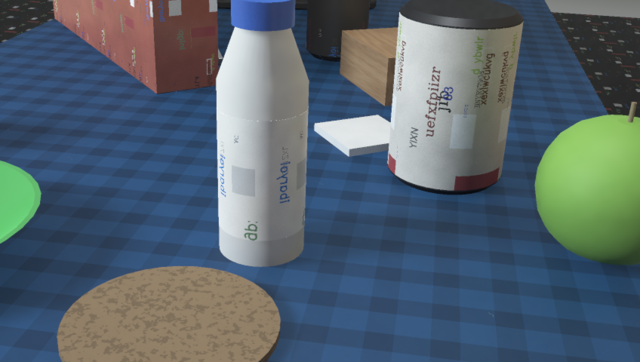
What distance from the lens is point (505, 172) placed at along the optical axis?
518 mm

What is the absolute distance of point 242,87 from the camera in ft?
1.17

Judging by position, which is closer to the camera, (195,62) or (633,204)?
(633,204)

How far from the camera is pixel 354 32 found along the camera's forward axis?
69.2 centimetres

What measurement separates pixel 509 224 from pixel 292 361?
180 mm

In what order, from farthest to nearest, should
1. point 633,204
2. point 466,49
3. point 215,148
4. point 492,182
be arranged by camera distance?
1. point 215,148
2. point 492,182
3. point 466,49
4. point 633,204

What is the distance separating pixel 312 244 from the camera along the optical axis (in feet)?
1.37

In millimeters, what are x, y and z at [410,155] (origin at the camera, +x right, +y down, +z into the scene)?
(56, -16, 478)

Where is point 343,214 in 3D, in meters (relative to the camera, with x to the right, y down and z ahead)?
(0.013, 0.020, 0.451)

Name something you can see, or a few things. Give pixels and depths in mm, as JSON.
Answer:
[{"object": "tile", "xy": [357, 134], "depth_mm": 556}, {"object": "can", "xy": [453, 93], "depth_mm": 451}]

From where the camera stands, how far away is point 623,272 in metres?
0.40

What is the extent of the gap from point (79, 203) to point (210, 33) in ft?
0.79

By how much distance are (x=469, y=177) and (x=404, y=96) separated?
0.210ft

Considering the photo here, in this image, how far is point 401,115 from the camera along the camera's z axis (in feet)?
1.56

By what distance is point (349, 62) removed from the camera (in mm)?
690

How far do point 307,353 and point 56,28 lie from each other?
62.1 centimetres

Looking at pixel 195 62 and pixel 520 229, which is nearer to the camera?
pixel 520 229

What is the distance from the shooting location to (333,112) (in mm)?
615
